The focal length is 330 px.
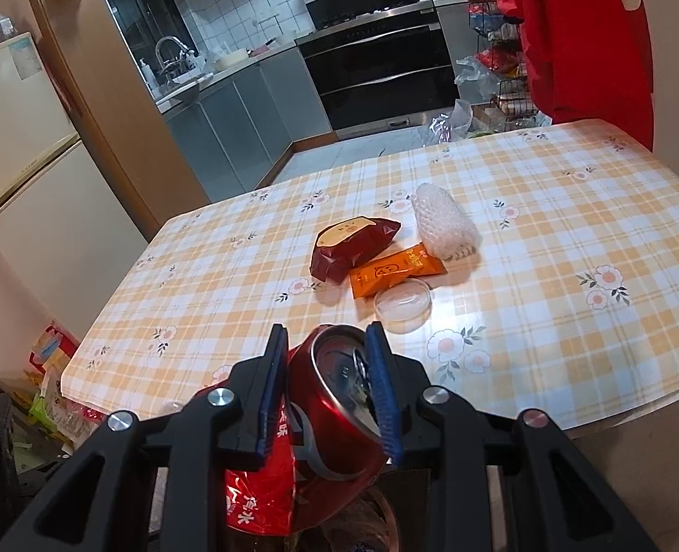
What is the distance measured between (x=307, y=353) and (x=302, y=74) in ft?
7.450

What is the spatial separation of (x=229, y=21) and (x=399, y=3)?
1521mm

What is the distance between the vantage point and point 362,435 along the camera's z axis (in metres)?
0.094

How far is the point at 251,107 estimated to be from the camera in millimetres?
1851

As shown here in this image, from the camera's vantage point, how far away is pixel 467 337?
327 millimetres

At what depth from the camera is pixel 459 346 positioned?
0.324 m

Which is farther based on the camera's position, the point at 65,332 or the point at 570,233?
the point at 65,332

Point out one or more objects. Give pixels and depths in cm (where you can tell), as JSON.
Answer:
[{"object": "clear round lid", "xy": [403, 304]}, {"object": "red garment", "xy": [581, 13]}, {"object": "checked tablecloth", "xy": [570, 241], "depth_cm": 35.5}, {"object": "dark red snack bag", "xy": [353, 246], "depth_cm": 44.4}, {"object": "white foam net sleeve", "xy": [446, 224]}, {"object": "crushed red soda can", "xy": [332, 420], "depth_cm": 9.5}]

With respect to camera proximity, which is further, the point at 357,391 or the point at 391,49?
the point at 391,49

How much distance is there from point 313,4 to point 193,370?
257.5cm

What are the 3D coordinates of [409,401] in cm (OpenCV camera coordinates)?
(1.8, 3.2, 7.9)

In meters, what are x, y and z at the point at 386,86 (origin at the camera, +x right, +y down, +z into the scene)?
(0.316, -1.206, 1.885)

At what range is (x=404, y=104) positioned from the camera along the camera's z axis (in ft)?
6.411

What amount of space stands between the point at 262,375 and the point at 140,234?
1.282 metres

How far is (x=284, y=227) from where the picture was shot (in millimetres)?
613

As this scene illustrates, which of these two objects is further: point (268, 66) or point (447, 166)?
point (268, 66)

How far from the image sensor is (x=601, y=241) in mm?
332

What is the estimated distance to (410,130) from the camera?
200.0cm
